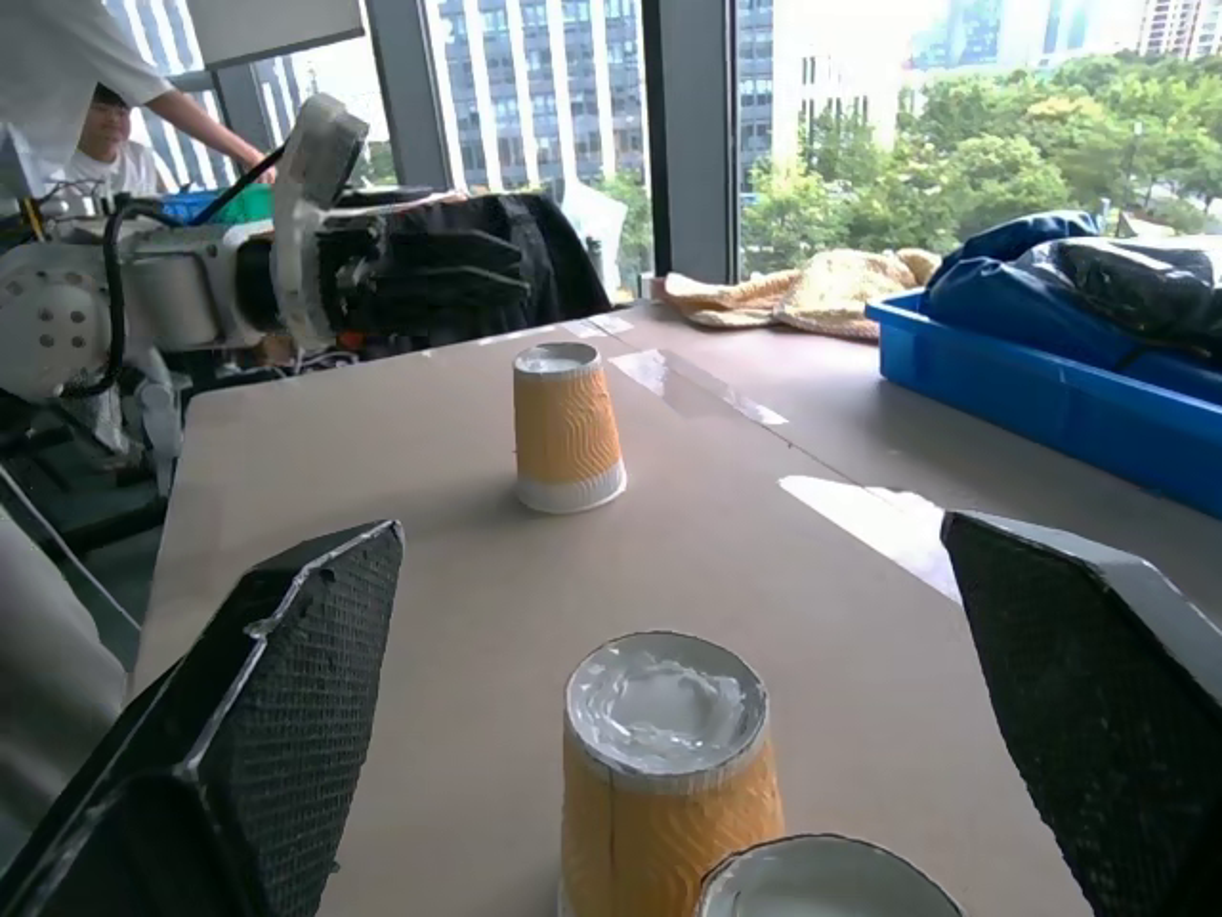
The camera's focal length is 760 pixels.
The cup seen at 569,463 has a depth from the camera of 44.0 cm.
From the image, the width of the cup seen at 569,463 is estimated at 5.8 cm.
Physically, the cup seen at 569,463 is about 10.2 cm in length.
